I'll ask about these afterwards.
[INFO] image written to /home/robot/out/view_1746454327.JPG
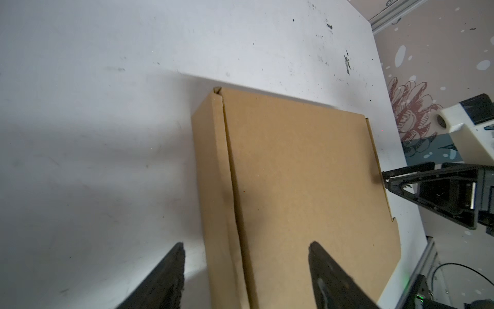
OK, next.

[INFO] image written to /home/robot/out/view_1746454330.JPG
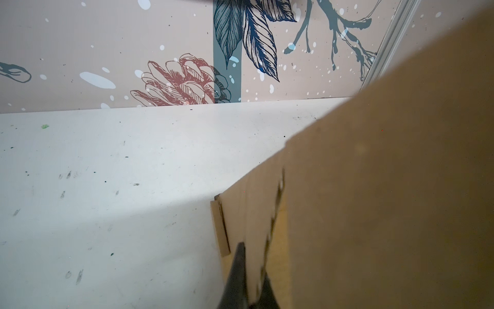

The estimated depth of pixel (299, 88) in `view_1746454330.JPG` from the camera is 25.3 inches.
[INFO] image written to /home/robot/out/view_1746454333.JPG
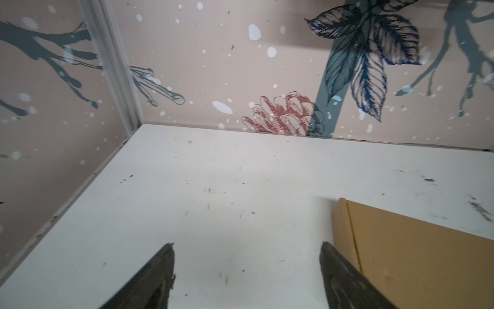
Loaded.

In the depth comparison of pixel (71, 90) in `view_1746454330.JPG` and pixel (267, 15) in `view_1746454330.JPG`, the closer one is pixel (71, 90) in `view_1746454330.JPG`.
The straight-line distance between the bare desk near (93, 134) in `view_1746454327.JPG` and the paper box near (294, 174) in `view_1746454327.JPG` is 6.3 inches.
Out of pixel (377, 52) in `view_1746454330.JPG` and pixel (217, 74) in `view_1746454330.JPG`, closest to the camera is pixel (217, 74) in `view_1746454330.JPG`.
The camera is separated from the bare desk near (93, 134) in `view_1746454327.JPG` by 4.7 inches.
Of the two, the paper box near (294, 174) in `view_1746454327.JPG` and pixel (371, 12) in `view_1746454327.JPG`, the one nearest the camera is the paper box near (294, 174) in `view_1746454327.JPG`.
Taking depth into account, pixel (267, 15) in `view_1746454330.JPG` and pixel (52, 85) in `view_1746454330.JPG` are 21.5 inches apart.
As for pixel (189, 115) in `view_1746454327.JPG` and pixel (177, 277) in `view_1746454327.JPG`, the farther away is pixel (189, 115) in `view_1746454327.JPG`.
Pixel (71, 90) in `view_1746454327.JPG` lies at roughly 4.7 inches from the camera.
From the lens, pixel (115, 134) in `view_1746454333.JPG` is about 19.3 inches away.
